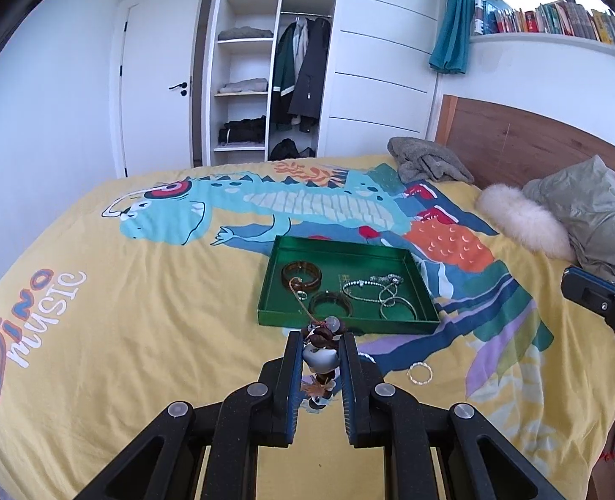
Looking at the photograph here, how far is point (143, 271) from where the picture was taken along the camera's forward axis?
18.27 inches

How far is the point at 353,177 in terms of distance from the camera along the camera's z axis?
3.412 ft

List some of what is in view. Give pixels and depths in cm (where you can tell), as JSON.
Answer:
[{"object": "grey-green jacket", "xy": [590, 220]}, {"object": "white fluffy cushion", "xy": [522, 224], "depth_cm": 48.2}, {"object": "grey garment", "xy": [425, 160], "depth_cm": 87.1}, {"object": "wooden headboard", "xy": [526, 139], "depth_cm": 69.2}, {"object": "green tray", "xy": [343, 319]}, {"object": "dinosaur-print cover", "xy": [167, 220], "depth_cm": 65.1}]

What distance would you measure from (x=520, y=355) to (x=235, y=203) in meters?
0.803

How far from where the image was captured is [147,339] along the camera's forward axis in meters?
0.339

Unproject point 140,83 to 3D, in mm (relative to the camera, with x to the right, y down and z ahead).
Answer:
(-1396, -1418, 1503)

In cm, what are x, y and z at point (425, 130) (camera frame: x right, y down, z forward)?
(79.2, -83.5, 151.9)

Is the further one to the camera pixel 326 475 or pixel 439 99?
pixel 439 99

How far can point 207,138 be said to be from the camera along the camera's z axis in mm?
1462

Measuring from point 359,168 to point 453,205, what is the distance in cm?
57.0

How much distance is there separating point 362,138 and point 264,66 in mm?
995

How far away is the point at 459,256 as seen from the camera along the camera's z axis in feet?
1.807

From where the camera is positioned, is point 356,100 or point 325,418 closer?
point 325,418

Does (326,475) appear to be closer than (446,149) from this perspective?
Yes

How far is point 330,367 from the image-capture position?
0.105 meters

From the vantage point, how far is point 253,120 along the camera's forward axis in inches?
62.14

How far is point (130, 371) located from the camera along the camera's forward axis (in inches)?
11.21

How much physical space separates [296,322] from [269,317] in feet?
0.141
